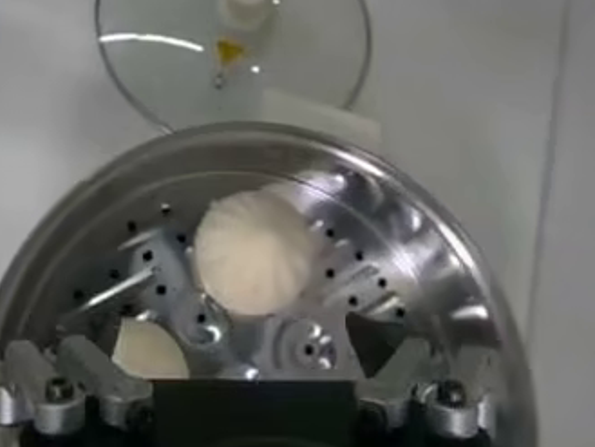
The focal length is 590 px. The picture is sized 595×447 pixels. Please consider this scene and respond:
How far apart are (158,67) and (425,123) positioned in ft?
0.919

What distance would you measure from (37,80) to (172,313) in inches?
11.80

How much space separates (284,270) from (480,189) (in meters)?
0.341

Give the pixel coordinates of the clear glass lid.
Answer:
[165, 20]

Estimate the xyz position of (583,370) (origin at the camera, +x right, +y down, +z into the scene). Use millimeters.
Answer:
(235, 121, 543)

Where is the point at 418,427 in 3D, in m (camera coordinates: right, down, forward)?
(0.030, 0.052, 0.162)

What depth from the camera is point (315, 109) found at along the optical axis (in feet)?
1.249

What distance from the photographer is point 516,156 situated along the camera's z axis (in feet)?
2.137

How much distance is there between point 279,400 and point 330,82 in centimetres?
49.3

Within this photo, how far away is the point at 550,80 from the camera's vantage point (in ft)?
2.260

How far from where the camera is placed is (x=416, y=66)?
0.646 meters

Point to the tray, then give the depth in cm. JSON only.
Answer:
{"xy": [147, 256], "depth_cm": 37.7}

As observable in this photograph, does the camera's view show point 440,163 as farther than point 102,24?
Yes

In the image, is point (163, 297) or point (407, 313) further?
point (407, 313)

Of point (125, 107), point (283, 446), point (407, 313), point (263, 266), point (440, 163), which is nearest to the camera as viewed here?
point (283, 446)

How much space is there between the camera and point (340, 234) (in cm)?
41.5

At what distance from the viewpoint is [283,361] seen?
0.386 meters

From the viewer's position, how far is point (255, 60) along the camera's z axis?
1.954 feet

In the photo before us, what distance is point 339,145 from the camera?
350mm
